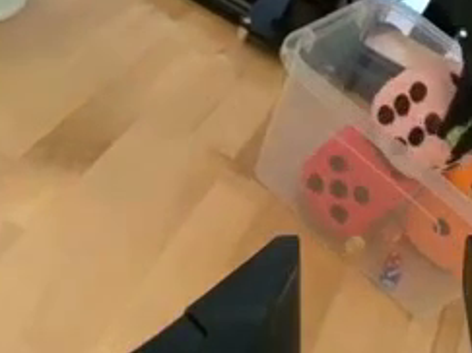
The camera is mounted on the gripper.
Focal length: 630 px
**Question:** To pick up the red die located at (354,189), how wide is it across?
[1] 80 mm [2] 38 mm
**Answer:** 1

